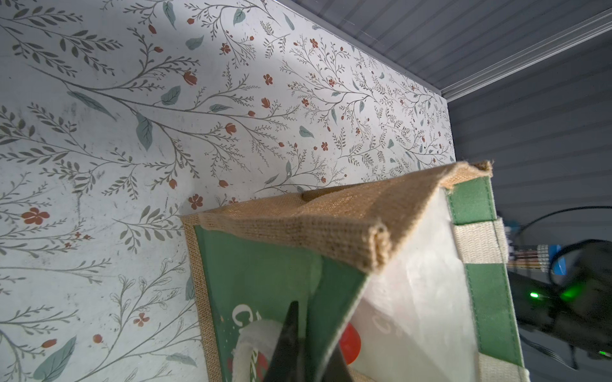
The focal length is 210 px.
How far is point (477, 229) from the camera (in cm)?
20.3
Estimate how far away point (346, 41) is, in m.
0.486
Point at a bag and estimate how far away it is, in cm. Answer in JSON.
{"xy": [404, 236], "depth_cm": 5.7}
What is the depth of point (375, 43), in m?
0.545
